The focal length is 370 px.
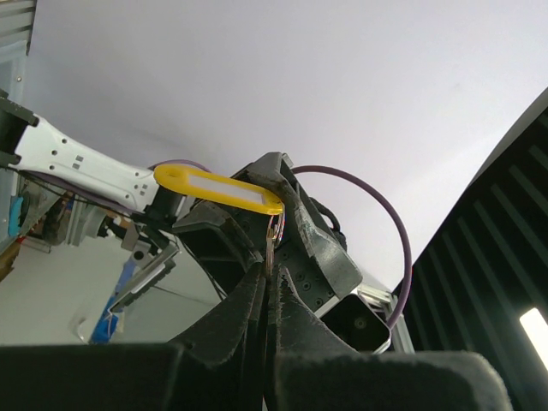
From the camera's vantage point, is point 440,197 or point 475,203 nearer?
point 440,197

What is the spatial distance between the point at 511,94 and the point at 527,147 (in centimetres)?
191.0

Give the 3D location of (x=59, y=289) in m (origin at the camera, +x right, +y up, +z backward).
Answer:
(-1.493, -0.589, -2.603)

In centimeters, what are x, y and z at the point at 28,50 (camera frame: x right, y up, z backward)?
(-42.8, 27.2, -65.7)

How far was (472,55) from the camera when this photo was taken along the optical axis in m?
0.649

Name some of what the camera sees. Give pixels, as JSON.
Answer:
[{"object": "yellow key tag", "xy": [216, 188]}]

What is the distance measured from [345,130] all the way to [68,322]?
2490 mm

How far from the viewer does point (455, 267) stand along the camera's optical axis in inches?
96.62

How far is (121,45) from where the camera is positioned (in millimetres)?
644

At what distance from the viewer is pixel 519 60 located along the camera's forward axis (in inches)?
25.73

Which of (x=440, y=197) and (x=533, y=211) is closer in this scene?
(x=440, y=197)

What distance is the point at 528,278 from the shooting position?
1.953 metres

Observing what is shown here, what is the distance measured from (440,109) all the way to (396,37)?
17.0 cm

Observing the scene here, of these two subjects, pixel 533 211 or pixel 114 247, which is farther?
pixel 114 247

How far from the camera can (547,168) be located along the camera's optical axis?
2.050m

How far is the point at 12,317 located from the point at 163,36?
2455mm

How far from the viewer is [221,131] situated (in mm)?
726

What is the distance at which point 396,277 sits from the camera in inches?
37.20
